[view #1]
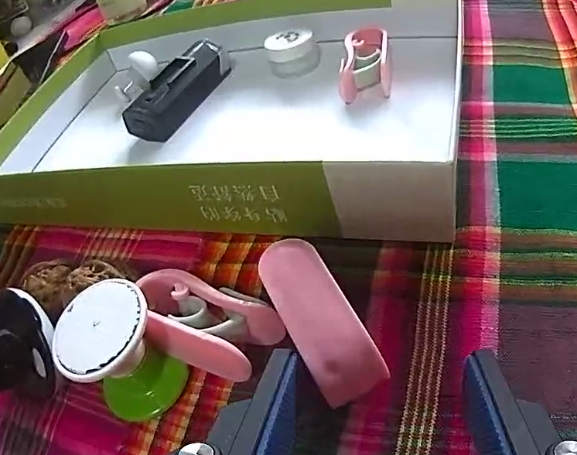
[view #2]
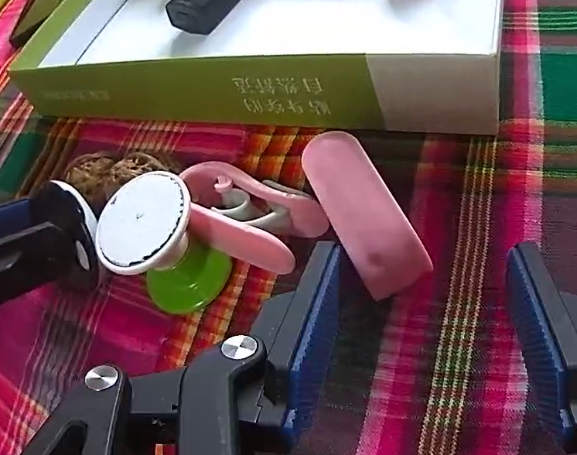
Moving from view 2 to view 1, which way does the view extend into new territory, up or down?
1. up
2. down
1.

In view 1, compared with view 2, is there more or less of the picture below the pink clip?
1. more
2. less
2.

